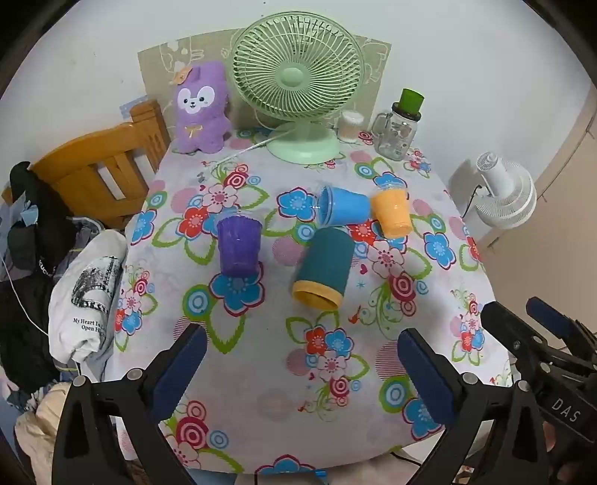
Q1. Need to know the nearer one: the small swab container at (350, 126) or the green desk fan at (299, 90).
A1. the green desk fan

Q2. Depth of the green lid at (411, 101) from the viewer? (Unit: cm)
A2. about 37.3 cm

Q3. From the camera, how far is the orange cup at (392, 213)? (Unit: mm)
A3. about 356 mm

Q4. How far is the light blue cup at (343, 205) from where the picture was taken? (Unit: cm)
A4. about 34.5 cm

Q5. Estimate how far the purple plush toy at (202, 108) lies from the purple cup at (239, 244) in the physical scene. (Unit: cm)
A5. about 34.2 cm

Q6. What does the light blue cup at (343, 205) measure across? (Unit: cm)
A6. about 6.0 cm

